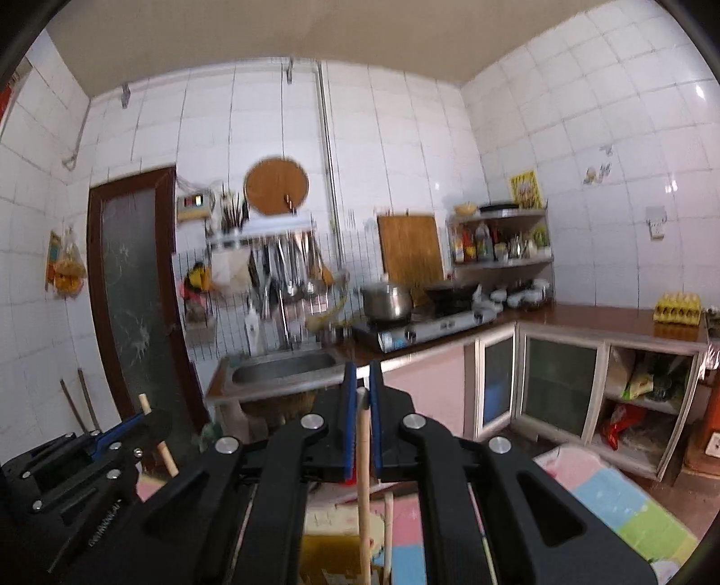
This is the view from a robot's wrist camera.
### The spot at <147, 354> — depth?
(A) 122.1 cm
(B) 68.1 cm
A

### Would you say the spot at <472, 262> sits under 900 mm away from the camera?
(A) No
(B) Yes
A

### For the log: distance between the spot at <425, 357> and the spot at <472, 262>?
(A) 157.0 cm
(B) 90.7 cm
B

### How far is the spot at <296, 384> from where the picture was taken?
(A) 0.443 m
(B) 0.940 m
B

